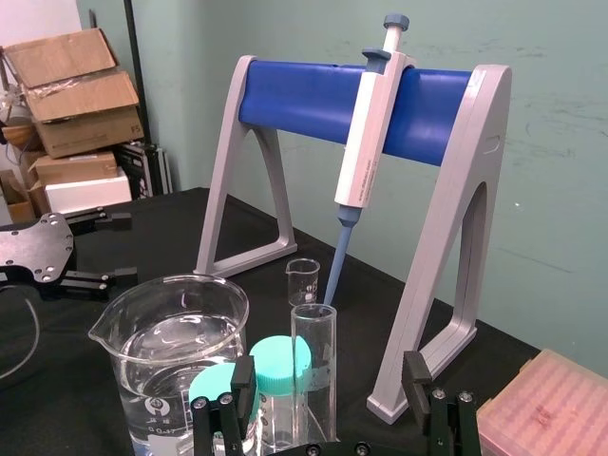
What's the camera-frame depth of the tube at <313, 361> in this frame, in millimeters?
It's roughly 144 mm from the lens.
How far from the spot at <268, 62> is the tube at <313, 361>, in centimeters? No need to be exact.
About 35 cm.
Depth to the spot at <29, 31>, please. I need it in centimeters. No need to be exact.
Maybe 204 cm.
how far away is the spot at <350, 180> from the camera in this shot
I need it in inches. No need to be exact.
The camera is 12 in from the spot at <350, 180>.
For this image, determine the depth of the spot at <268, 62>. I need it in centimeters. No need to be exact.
About 40 cm from the camera.
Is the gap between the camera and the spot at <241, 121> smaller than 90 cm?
Yes
